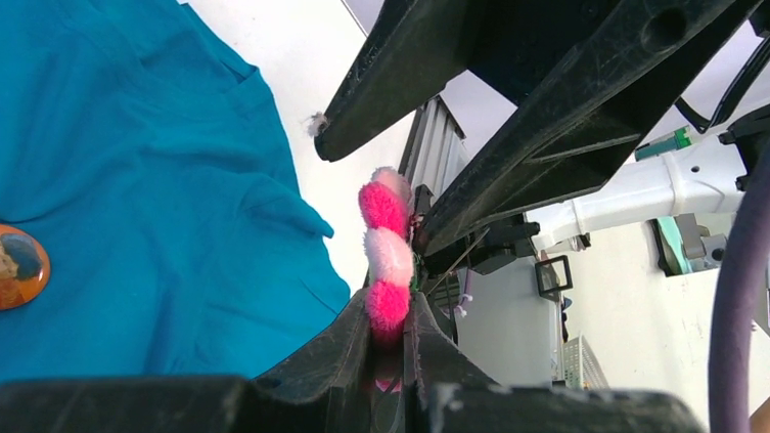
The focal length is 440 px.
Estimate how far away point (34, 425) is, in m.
0.031
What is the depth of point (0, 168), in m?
0.223
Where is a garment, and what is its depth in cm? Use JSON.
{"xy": [137, 169], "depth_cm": 27.5}
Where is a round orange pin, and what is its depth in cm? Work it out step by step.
Pixel: (13, 269)
Endpoints: (13, 228), (13, 307)
Size in the image = 307 − 228 = 79 px
Real size ≈ 4.0 cm
Depth = focal length × real size ÷ size in the image = 440 × 4.0 ÷ 79 = 22.3 cm
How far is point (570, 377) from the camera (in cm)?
104.8
